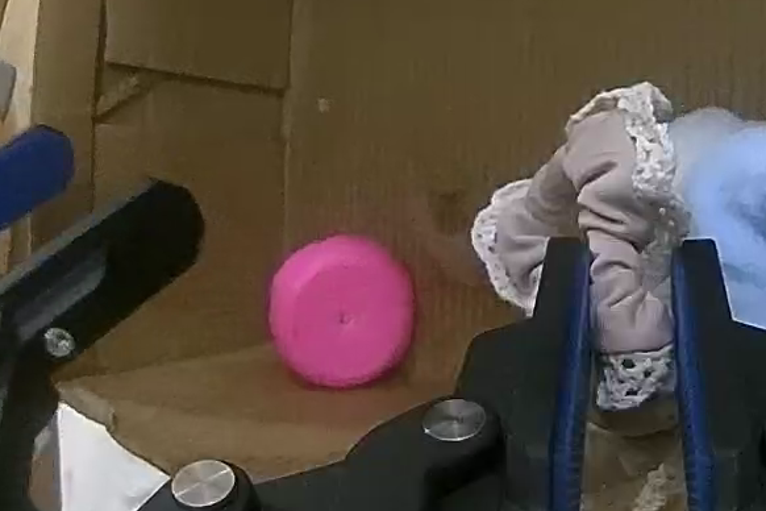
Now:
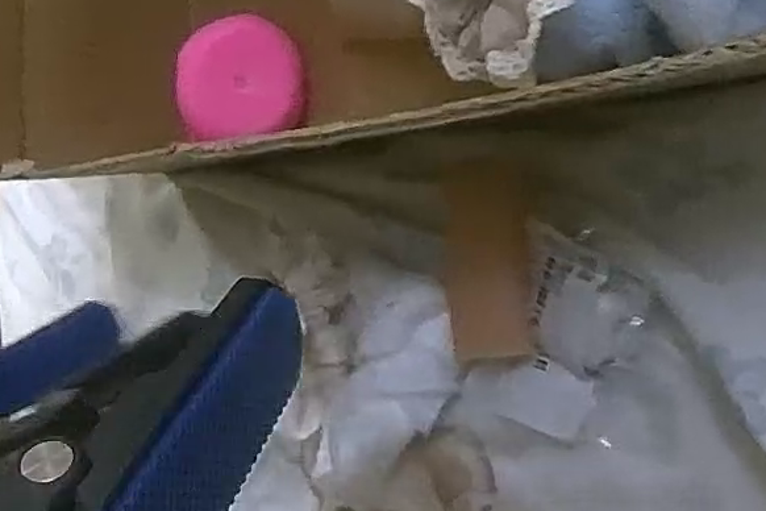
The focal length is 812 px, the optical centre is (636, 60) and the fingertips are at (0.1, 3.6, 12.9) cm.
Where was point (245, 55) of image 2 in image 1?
[349, 293]
